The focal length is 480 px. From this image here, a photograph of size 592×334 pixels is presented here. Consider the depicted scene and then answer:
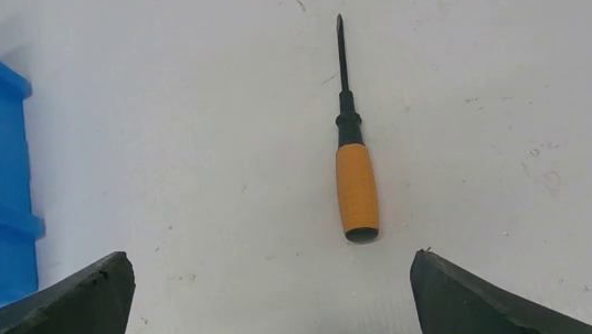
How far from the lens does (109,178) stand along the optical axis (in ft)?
1.126

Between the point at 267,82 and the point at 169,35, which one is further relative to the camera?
the point at 169,35

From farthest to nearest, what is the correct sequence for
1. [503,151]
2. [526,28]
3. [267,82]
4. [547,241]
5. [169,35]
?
[169,35]
[267,82]
[526,28]
[503,151]
[547,241]

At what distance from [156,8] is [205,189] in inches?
6.92

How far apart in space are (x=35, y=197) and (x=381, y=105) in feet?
0.873

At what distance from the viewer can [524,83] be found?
282 mm

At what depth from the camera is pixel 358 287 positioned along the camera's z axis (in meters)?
0.262

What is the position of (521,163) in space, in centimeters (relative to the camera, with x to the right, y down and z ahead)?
(12.2, -0.1, 26.3)

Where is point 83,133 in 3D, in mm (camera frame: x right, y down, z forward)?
(-166, -26, 368)

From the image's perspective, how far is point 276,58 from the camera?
341 mm

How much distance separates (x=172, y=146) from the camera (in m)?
0.338

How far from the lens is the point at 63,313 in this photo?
9.8 cm

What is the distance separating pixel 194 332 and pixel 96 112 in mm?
195

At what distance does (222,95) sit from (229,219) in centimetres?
9.4

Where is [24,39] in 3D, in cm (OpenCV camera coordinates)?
(-24.8, -11.7, 43.4)

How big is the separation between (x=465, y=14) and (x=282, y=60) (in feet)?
0.397

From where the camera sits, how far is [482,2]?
31.1 centimetres

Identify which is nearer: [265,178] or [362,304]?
[362,304]

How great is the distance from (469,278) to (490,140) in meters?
0.172

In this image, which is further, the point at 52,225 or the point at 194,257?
the point at 52,225

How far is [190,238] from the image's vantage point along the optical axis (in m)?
0.304

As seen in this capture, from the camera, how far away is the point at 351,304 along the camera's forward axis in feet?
0.850

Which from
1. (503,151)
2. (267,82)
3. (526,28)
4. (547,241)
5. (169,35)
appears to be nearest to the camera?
(547,241)
